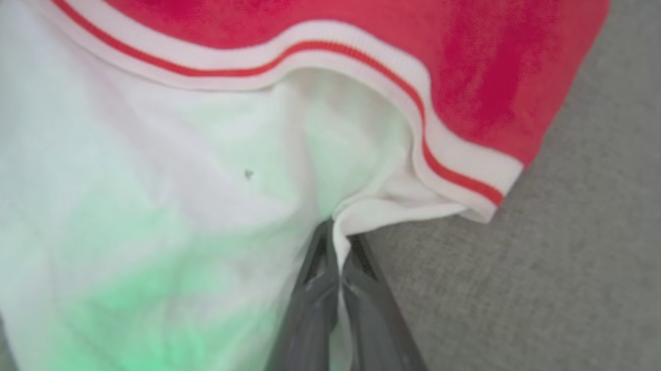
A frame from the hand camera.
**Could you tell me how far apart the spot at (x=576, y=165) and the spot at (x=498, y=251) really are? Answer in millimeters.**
That's roughly 38 mm.

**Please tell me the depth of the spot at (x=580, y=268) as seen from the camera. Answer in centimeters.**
Looks like 9.3 cm.

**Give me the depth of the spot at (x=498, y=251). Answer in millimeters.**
Depth: 92 mm.

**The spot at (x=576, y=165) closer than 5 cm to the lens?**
no

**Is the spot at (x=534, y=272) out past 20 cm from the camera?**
no

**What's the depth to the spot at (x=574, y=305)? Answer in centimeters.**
It's 9.1 cm away.

